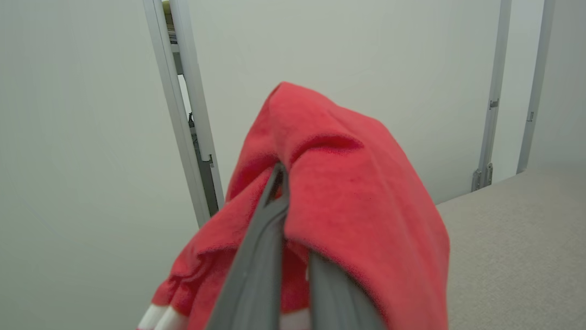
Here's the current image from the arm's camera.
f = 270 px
Q: Along the viewing direction, how far away is the point at 524,251?
A: The depth is 0.430m.
Q: Along the viewing direction, how far away is the point at 466,298?
A: The depth is 0.368m.
Q: Along the viewing direction, how far away is the seat seen at 541,258?
A: The depth is 0.411m.
